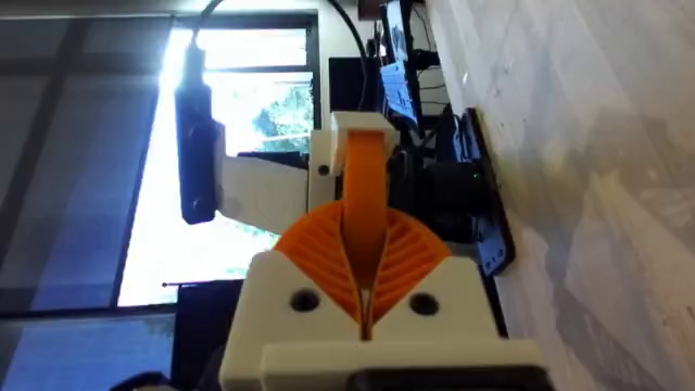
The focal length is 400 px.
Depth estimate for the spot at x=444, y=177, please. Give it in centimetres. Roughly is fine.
42 cm
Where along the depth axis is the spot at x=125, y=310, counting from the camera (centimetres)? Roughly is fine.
167 cm
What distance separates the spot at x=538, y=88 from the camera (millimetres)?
325 mm
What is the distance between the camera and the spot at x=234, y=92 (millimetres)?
2320 mm
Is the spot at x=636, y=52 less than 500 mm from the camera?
yes
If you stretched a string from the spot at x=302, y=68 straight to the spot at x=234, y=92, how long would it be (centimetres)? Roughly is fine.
42 cm
